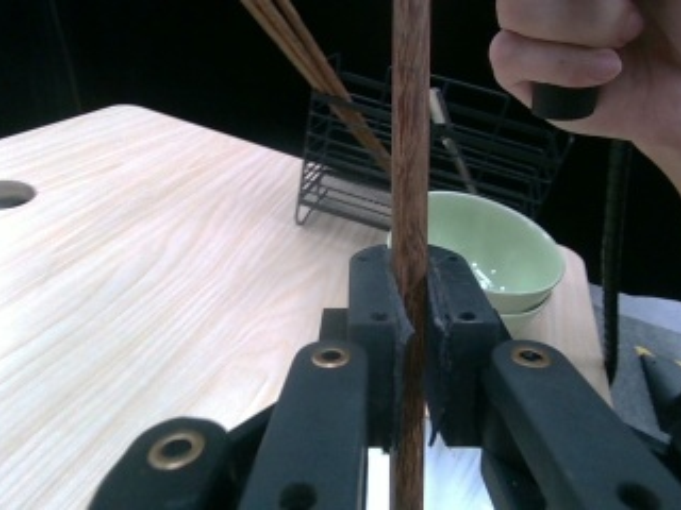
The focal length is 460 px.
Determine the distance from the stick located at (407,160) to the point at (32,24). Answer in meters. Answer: Around 1.520m
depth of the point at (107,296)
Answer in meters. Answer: Around 0.325m
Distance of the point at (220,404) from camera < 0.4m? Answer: Yes
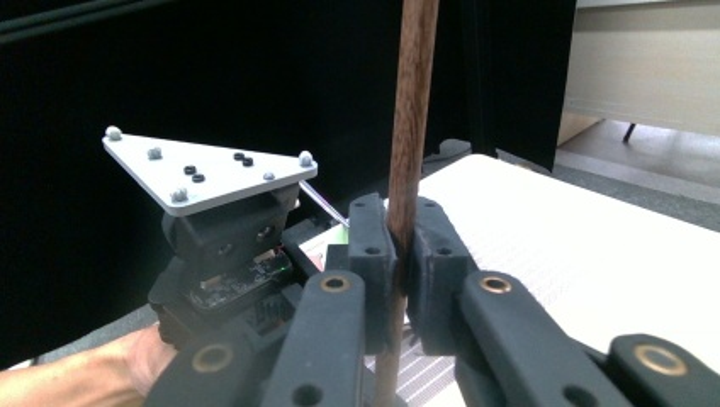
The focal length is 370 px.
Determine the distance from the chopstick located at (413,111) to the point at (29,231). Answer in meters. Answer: Around 1.304m
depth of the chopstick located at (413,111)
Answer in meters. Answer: Around 0.080m
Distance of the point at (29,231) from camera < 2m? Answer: Yes
